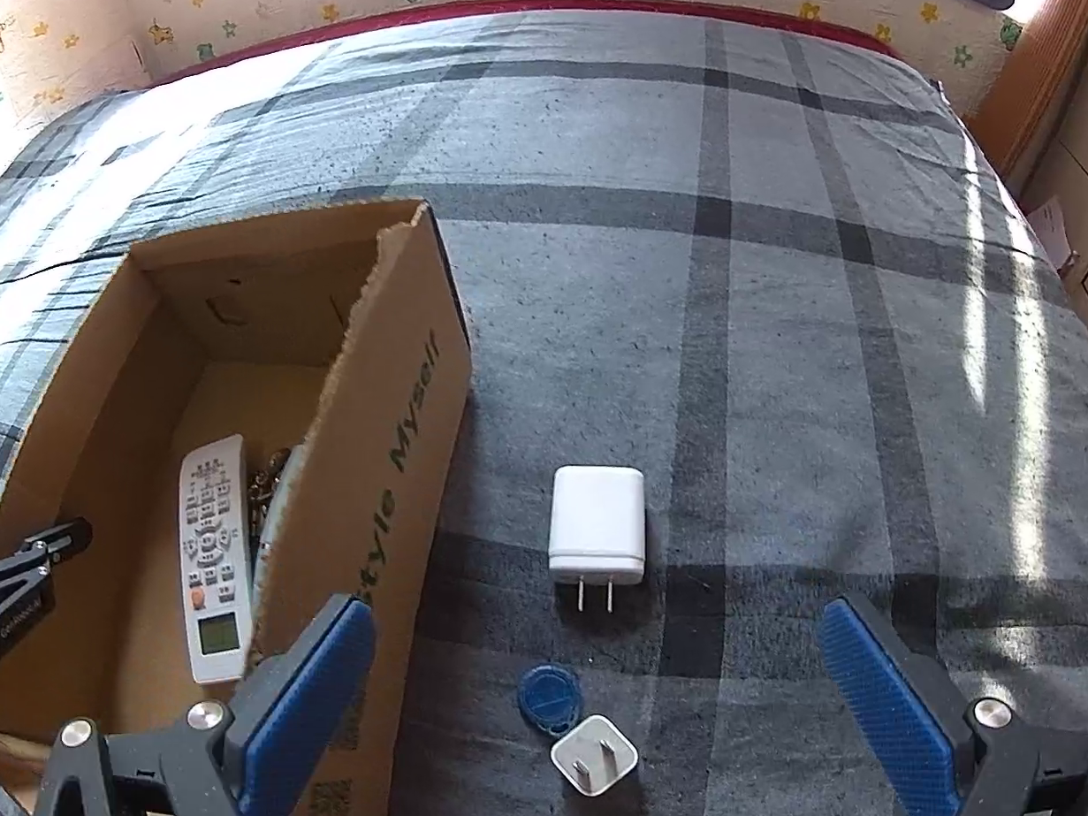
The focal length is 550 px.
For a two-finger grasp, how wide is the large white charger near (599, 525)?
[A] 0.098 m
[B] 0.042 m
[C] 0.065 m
[B] 0.042 m
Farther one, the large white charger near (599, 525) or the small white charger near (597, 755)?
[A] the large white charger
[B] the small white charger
[A] the large white charger
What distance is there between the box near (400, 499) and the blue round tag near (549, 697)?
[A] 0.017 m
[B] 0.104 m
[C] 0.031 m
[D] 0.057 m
[B] 0.104 m
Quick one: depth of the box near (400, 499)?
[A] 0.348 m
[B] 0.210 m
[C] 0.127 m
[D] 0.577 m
[B] 0.210 m
